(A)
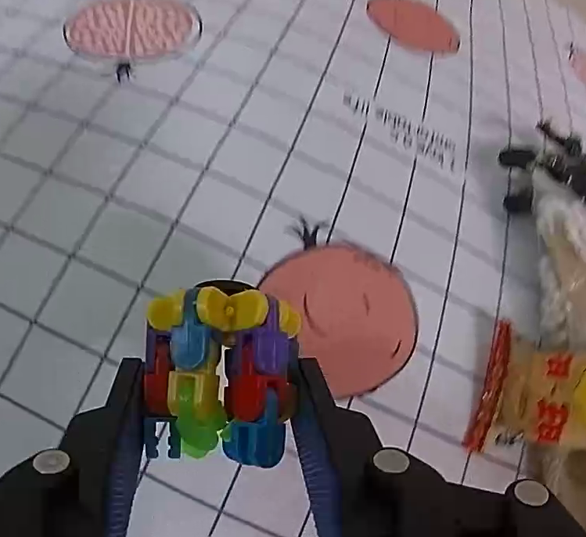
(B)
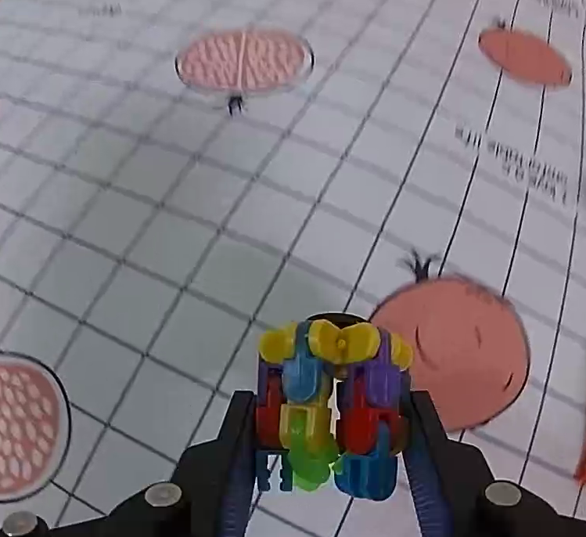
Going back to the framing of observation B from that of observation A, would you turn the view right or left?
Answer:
left
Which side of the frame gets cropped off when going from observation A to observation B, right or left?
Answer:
right
